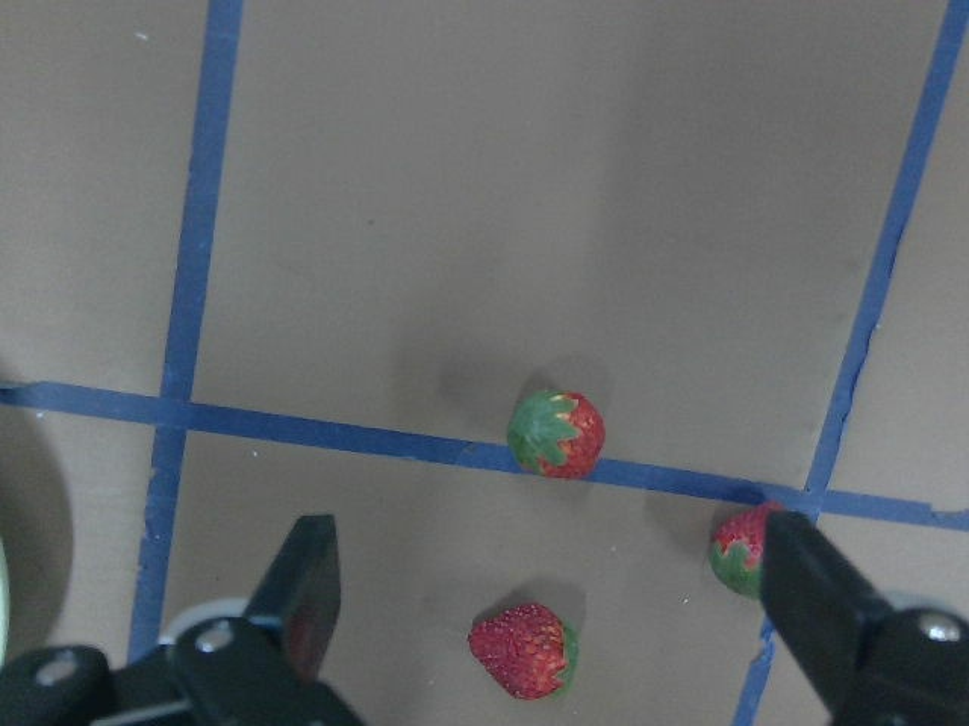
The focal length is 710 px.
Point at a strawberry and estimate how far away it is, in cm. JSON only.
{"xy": [523, 646], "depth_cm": 24.6}
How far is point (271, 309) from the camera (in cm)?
23.2
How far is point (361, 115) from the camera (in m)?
0.224
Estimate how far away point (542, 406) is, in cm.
23.1
